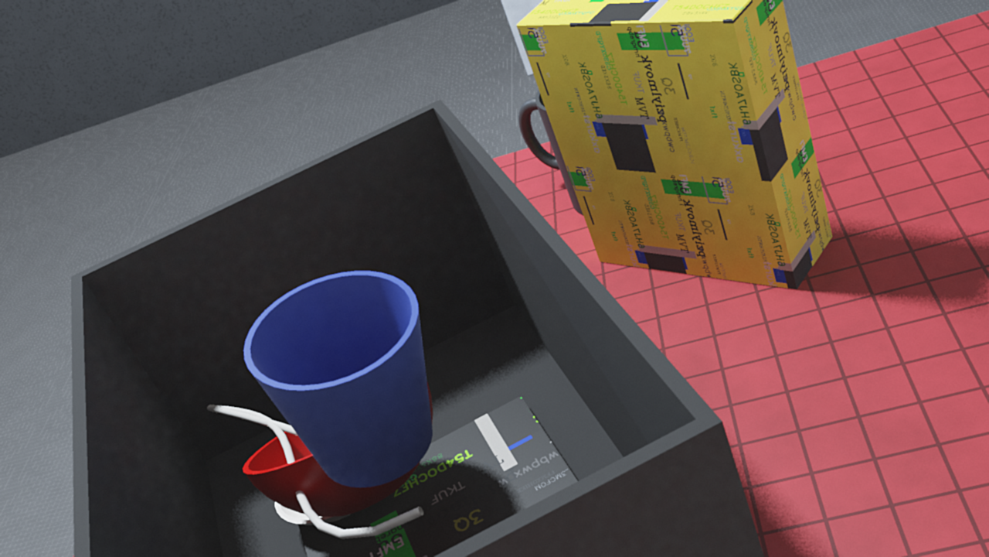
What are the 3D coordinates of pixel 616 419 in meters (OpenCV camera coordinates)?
(0.067, 0.077, 0.622)

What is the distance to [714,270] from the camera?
77.0 centimetres

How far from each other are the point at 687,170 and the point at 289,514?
0.327 m

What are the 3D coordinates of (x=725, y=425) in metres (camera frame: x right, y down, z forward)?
(0.135, 0.086, 0.662)

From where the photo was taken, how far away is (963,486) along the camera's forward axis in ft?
1.878

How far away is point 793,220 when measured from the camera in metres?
0.719

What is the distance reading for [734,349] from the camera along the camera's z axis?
28.03 inches

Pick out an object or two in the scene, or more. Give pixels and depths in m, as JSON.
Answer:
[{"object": "box", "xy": [684, 134], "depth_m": 0.707}]

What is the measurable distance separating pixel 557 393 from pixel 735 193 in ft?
0.556

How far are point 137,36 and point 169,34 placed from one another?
0.322 feet

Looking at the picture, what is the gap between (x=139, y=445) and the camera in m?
0.649

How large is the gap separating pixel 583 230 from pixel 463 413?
202 millimetres

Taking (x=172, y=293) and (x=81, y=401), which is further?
(x=172, y=293)

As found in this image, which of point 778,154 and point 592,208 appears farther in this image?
point 592,208

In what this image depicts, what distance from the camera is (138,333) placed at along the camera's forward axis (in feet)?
2.427

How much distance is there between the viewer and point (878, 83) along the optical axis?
0.905 metres

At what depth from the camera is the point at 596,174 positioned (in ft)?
2.551

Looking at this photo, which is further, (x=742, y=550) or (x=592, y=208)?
(x=592, y=208)
